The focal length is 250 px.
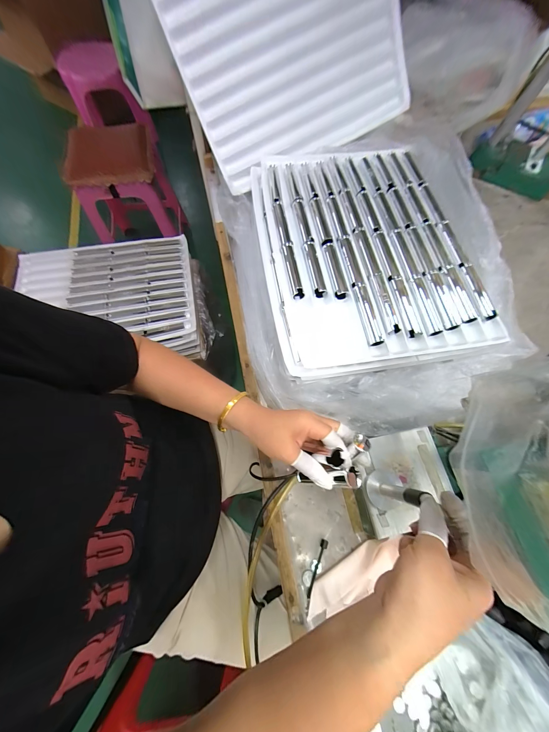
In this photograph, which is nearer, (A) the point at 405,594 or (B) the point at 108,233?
(A) the point at 405,594

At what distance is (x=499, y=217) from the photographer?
1.962 ft

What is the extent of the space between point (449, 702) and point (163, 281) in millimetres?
854

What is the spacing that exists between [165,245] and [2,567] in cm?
70.5

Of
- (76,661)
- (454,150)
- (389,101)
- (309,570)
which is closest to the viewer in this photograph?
(76,661)

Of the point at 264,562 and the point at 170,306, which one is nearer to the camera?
the point at 264,562

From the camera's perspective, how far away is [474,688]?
29.1cm

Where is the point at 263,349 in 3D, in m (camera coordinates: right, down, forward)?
(-0.019, -0.028, 0.417)

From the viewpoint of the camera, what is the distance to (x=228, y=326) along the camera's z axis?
83.8 centimetres

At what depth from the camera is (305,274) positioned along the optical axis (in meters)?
0.374

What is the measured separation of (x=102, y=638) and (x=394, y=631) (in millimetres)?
215

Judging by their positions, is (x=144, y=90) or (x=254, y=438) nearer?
(x=254, y=438)

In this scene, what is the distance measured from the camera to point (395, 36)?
1.536 feet

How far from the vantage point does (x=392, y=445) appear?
360mm

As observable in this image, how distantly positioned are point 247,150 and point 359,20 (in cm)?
31.1

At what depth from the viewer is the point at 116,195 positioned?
0.935 metres

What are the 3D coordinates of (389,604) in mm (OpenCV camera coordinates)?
(87, 180, 187)

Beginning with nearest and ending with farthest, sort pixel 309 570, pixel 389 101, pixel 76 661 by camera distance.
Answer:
pixel 76 661
pixel 309 570
pixel 389 101

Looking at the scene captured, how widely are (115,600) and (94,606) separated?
0.019 metres

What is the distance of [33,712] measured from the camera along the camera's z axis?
0.151 m

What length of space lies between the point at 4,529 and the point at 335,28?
0.914 meters

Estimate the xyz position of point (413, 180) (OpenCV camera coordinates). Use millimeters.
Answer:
(252, -336, 449)

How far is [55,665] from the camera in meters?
0.160
